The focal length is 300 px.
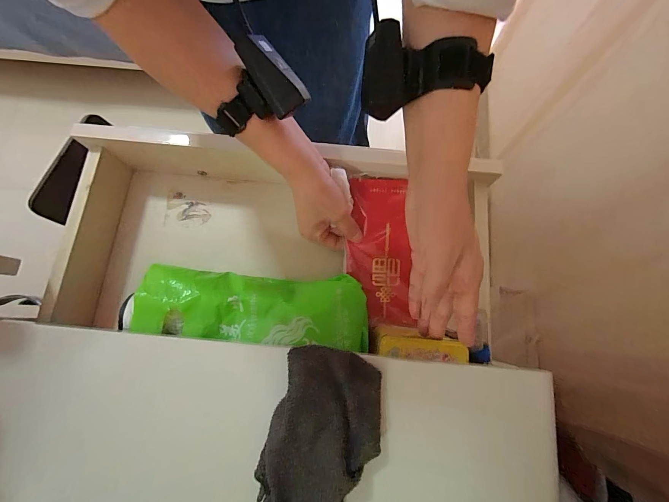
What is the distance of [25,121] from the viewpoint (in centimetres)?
144.8

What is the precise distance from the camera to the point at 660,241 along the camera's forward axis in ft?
1.339

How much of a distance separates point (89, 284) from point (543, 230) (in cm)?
73.4

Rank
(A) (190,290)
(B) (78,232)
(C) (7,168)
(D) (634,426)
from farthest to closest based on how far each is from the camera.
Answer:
(C) (7,168), (D) (634,426), (B) (78,232), (A) (190,290)

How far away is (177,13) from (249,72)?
7.2cm

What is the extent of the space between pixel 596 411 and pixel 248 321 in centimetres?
52.9

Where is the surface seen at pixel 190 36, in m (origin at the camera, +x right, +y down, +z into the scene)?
(-0.124, -0.185, 0.261)

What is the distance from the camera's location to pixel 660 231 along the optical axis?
1.344 feet

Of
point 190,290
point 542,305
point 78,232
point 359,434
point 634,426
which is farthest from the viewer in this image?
point 542,305

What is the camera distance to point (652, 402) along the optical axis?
392 millimetres

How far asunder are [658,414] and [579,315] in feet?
0.505

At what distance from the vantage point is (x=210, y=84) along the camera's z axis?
0.905ft

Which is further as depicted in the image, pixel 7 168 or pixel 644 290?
pixel 7 168

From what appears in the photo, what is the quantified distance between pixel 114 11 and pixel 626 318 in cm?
68.9

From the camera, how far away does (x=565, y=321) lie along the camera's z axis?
519mm

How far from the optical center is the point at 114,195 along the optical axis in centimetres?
40.4

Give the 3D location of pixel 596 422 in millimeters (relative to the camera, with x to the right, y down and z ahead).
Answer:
(392, 256, 452)

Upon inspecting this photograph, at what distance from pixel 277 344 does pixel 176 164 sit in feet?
0.946

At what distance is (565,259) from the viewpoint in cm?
53.4

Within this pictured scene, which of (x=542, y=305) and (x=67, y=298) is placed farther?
(x=542, y=305)

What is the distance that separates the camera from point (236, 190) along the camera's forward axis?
43.5 centimetres

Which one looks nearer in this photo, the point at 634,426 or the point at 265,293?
the point at 265,293

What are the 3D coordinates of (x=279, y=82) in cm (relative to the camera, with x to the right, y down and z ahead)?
(-4.8, -14.8, 26.5)
